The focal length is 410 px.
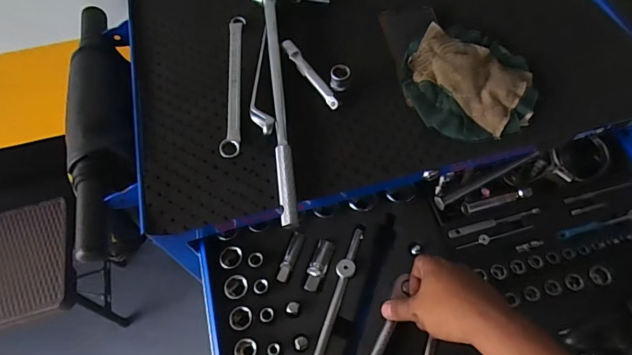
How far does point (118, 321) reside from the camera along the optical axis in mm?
1228

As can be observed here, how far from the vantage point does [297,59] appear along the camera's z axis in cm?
54.0

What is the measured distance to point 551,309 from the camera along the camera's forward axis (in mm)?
465

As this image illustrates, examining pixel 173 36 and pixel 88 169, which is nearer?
pixel 88 169

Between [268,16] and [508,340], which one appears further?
[268,16]

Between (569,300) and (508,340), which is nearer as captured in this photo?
(508,340)

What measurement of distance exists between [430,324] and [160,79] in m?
0.45

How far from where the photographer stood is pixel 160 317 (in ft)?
4.17

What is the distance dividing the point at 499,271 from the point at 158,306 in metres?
1.08

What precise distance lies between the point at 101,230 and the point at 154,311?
2.833ft

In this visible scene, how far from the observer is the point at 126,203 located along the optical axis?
0.53m

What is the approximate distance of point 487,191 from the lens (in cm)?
53.6

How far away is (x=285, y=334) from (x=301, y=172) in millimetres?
185

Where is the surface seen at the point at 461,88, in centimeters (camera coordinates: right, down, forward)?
(17.7, -10.8, 49.8)

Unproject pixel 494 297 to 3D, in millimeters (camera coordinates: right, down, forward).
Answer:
(160, 107, 369)

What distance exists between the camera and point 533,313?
464 mm

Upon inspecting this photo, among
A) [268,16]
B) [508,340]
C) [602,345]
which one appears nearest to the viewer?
[508,340]

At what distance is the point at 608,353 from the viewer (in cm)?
43.7

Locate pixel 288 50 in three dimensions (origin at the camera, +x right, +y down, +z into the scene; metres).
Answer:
(-0.035, -0.168, 0.544)

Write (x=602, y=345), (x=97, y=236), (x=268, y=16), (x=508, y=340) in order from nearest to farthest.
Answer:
1. (x=508, y=340)
2. (x=602, y=345)
3. (x=97, y=236)
4. (x=268, y=16)

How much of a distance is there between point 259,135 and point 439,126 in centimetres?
21.6

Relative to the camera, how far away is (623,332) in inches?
17.17

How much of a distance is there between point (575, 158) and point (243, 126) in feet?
1.45
